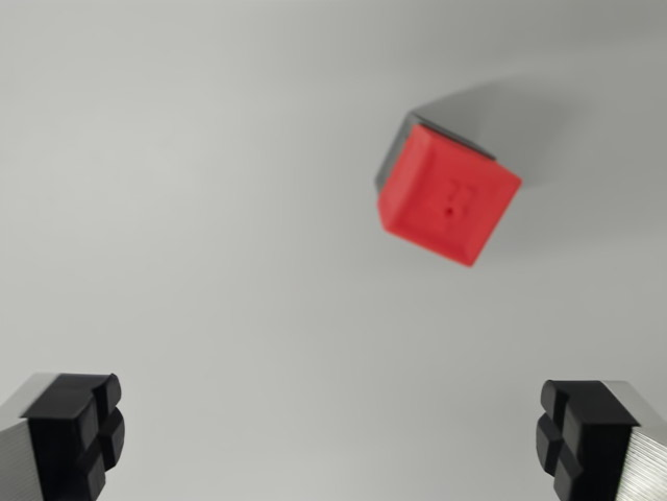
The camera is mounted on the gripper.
What's the distance from my viewpoint to the spot at (452, 415)? I need it in centimetres. Round it. 45
Estimate the true distance between the spot at (344, 152) and the spot at (139, 403). I need it in centimetres. Round it. 27
Who is nearer to the camera, the spot at (344, 152) or the spot at (392, 427)? spot at (344, 152)
